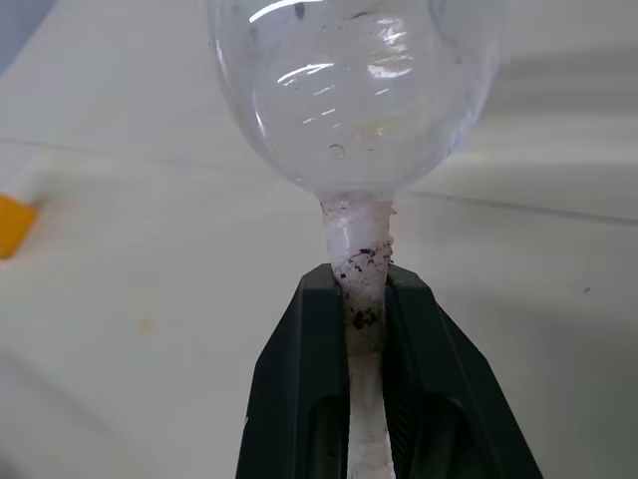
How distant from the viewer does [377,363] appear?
0.078m

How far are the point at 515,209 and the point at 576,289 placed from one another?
0.134ft

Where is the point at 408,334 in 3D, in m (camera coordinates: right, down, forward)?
(0.016, 0.016, 0.066)

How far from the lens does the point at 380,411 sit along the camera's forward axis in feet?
0.262

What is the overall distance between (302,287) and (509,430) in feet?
0.134

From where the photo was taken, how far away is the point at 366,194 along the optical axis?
3.28 inches

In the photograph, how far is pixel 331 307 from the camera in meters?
0.070

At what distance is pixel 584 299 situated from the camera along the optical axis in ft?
0.443

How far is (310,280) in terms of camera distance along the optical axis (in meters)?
0.079

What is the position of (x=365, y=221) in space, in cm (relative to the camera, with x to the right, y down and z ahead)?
(1.0, -0.3, 8.0)

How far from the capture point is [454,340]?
0.218ft

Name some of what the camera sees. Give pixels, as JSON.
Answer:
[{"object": "wine glass", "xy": [353, 89]}]

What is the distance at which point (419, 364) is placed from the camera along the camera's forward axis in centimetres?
6.2

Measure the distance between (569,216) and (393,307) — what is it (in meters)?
0.123
